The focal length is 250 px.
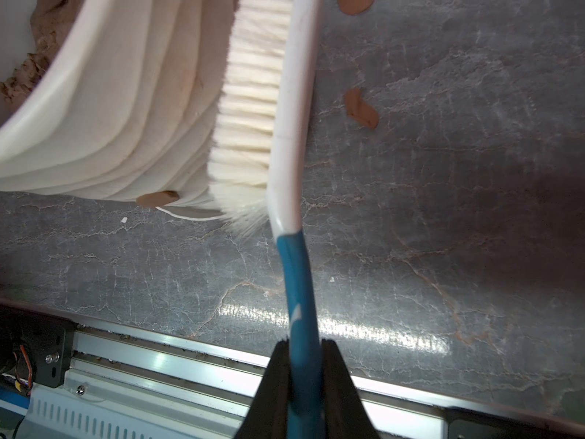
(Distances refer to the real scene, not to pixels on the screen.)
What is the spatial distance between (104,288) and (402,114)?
0.376 m

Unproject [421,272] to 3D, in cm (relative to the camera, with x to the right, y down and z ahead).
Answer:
(11.4, 4.4, 21.2)

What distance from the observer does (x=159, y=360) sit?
27.7 centimetres

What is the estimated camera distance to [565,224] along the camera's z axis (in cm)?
18.6

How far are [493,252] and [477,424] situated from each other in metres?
0.135

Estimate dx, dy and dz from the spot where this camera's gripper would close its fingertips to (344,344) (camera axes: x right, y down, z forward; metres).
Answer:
(0.044, 0.057, 0.130)

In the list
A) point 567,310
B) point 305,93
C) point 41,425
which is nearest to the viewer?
point 305,93

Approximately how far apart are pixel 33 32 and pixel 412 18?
12.18 inches

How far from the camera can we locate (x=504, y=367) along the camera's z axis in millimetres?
192

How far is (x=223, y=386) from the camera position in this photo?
255 millimetres

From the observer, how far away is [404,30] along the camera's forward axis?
228mm

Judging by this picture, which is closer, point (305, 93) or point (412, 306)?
point (305, 93)

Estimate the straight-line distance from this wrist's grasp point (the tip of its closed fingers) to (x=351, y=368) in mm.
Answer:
156

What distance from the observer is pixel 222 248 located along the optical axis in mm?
265

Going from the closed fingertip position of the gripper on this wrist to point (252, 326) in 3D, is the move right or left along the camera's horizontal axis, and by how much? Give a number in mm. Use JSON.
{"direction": "left", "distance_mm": 44}

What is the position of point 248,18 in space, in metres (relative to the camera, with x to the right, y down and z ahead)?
(-0.016, -0.068, 0.089)

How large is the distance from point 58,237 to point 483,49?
1.675 feet

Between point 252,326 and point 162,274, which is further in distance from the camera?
point 162,274

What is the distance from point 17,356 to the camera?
316 mm

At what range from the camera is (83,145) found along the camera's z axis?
91 millimetres

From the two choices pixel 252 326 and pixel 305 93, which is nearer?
pixel 305 93

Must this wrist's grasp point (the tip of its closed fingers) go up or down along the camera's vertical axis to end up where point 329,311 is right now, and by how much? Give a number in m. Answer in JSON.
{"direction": "down", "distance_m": 0.031}

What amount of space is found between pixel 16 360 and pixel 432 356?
47.0cm

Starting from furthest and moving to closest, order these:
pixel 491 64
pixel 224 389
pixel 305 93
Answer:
1. pixel 224 389
2. pixel 491 64
3. pixel 305 93

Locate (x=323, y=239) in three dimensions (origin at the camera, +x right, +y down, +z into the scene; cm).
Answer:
(3.0, 1.8, 23.7)

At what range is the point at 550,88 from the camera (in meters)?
0.194

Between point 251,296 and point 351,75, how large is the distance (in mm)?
228
